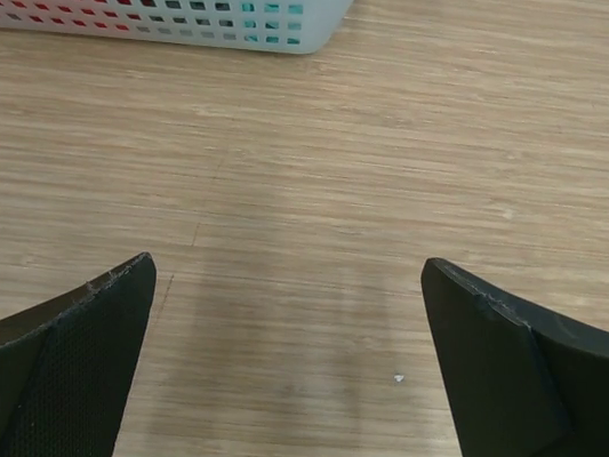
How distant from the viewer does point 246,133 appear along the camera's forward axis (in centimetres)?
22.2

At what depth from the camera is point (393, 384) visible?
18.7 cm

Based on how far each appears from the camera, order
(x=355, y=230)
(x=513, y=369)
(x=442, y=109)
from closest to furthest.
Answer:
(x=513, y=369) → (x=355, y=230) → (x=442, y=109)

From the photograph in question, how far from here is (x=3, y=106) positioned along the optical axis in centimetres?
21.6

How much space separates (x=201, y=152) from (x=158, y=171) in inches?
0.88

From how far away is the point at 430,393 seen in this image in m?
0.19

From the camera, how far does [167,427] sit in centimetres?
17.5

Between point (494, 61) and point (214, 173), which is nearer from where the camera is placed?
point (214, 173)

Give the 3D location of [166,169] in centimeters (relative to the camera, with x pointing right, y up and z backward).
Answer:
(-6.6, 2.8, -21.2)

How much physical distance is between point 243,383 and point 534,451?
121 millimetres

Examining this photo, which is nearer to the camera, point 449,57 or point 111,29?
point 111,29

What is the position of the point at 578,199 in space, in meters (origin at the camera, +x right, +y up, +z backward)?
(0.138, 0.015, -0.223)

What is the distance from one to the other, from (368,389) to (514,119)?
0.523 feet

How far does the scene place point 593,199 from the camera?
0.734 feet

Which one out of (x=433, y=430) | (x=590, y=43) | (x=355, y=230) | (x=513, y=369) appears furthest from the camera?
(x=590, y=43)

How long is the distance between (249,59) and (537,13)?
0.18m

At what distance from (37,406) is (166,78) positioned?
186 mm

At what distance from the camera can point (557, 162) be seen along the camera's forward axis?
230 millimetres

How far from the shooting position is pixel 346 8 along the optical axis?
204 mm

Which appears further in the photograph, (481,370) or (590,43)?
(590,43)

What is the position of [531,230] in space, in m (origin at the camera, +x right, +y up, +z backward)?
(0.110, -0.001, -0.215)

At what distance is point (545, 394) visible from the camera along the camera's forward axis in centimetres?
8.0

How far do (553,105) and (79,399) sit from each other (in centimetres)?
25.7
